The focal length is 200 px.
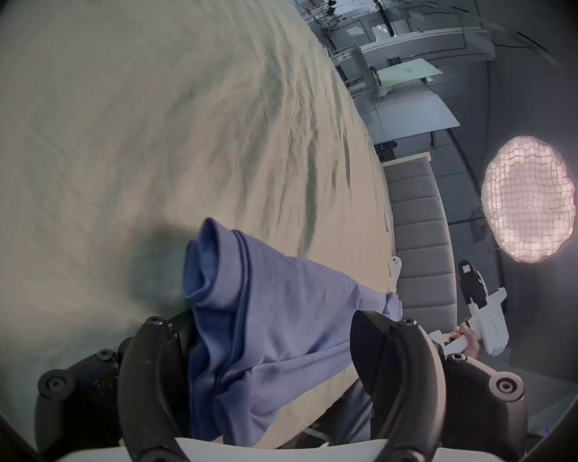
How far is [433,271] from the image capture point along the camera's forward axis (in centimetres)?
87.1

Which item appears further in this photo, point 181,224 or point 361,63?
point 361,63

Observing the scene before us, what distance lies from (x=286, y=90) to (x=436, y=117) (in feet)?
10.742

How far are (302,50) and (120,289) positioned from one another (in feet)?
2.199

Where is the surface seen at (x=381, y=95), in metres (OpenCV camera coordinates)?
(1.724, -2.477, 2.883)

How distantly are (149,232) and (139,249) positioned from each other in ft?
0.041

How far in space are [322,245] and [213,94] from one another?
25.0 centimetres

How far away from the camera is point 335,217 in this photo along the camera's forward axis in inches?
14.53

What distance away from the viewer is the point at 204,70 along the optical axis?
0.145m

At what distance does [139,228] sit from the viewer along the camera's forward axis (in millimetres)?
99

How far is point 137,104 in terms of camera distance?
93 millimetres

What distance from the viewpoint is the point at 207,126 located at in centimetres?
15.1

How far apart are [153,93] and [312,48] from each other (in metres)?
0.748

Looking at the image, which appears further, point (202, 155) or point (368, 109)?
point (368, 109)

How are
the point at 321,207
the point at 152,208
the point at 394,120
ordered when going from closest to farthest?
1. the point at 152,208
2. the point at 321,207
3. the point at 394,120

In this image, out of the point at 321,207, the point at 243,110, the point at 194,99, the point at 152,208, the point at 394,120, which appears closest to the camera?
the point at 152,208

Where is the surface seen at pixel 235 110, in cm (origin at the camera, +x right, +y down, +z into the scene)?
(-5.7, -12.8, 18.3)

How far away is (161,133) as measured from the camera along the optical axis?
113 millimetres

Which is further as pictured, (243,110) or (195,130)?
(243,110)

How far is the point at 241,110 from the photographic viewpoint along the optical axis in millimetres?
191

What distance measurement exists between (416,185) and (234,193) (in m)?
1.276

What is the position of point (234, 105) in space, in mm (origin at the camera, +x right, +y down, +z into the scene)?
(-58, -135, 182)

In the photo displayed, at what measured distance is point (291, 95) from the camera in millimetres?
295
